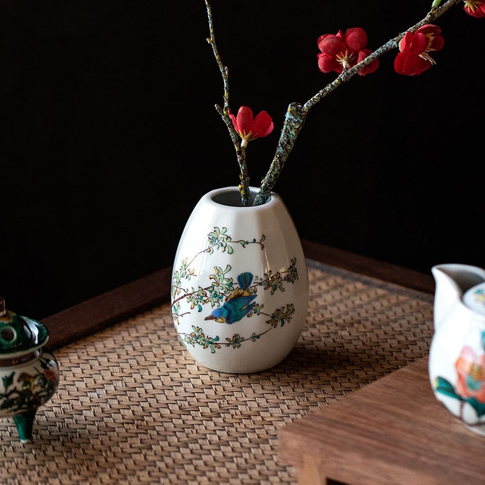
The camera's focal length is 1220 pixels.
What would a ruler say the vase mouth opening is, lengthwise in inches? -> 1.6 inches
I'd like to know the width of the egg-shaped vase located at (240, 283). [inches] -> 3.5 inches
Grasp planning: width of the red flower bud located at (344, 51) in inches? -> 1.4 inches
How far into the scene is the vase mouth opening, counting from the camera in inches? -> 33.5 inches
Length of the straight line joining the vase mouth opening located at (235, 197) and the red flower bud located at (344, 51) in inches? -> 5.1 inches
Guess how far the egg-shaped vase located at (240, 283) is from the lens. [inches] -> 31.6 inches
